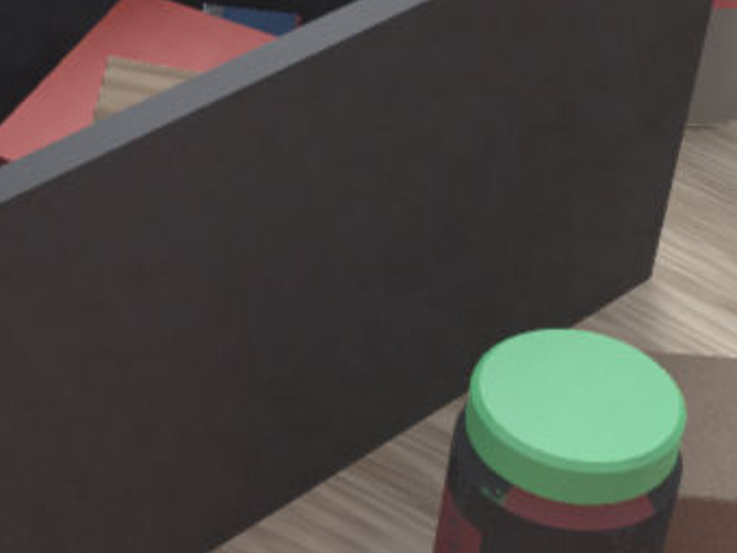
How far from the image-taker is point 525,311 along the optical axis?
0.797m

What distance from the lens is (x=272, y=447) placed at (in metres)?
0.720

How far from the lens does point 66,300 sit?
607 mm

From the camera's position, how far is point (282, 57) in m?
0.630
